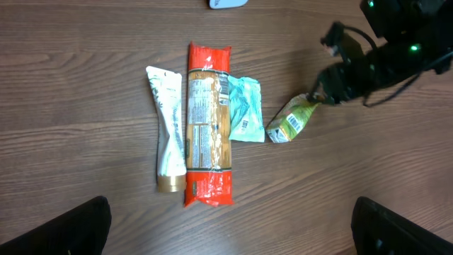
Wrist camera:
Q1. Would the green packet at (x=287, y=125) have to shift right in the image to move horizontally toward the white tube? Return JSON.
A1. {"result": "no"}

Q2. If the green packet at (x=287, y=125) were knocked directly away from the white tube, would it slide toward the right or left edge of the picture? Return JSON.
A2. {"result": "right"}

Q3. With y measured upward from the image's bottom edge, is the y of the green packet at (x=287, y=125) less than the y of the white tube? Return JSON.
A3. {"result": "yes"}

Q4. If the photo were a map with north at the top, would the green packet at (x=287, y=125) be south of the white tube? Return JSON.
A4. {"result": "yes"}

